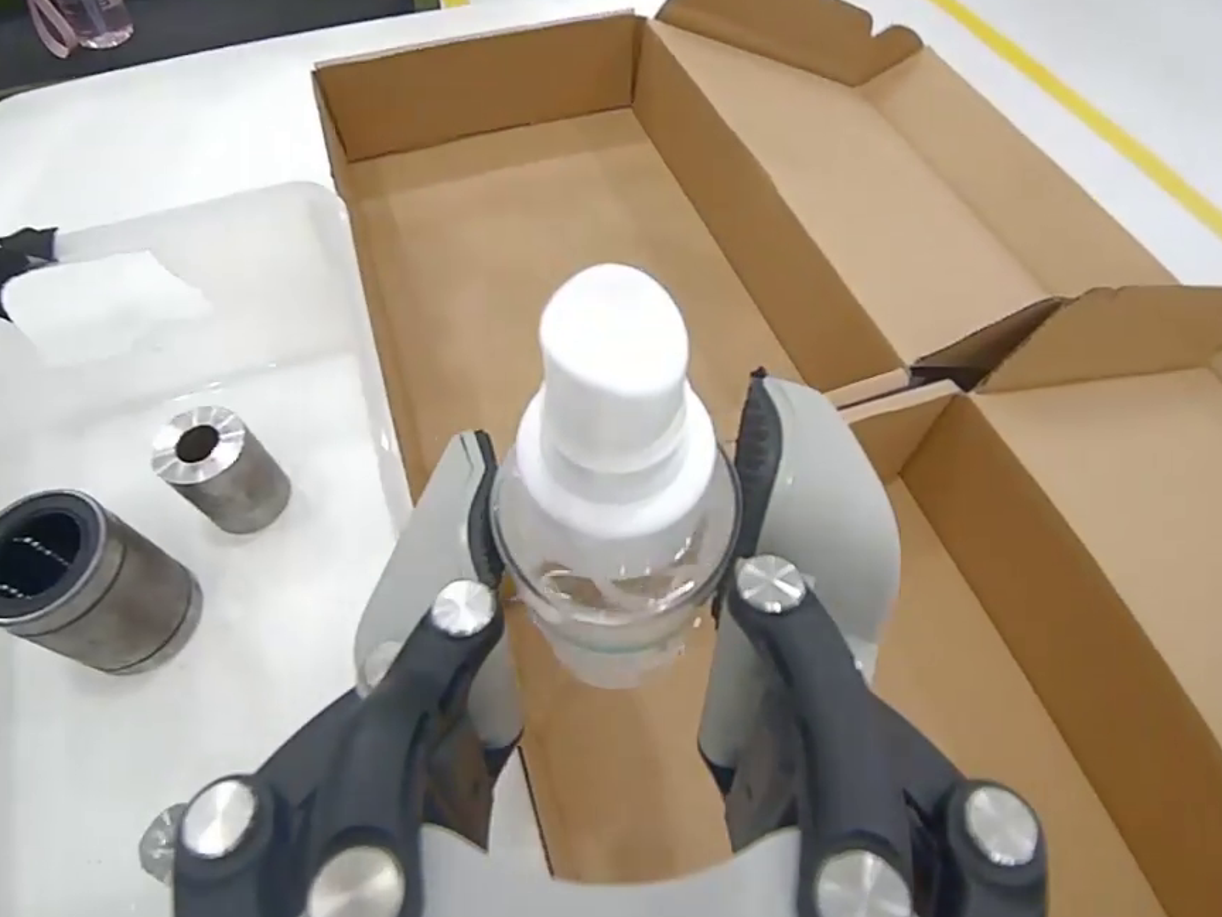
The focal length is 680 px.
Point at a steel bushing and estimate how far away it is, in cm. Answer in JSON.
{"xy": [217, 466], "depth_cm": 27.1}
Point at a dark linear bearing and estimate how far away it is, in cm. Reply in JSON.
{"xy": [75, 586], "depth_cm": 22.3}
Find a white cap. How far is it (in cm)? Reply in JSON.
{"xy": [614, 333], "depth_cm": 7.5}
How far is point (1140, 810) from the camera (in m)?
0.243
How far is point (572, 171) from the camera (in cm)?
44.4
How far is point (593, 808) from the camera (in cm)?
25.1
